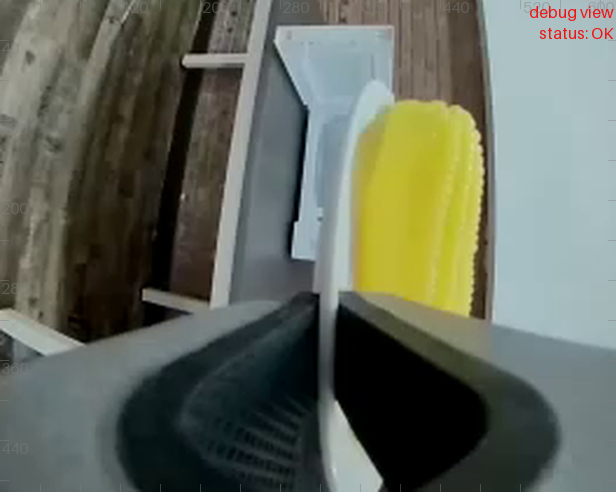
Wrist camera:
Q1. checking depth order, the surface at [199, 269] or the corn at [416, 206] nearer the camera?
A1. the corn at [416, 206]

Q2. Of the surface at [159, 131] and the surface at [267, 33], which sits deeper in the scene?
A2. the surface at [159, 131]

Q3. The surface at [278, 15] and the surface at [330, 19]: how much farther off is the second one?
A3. approx. 0.8m

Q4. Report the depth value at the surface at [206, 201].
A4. approx. 1.6m

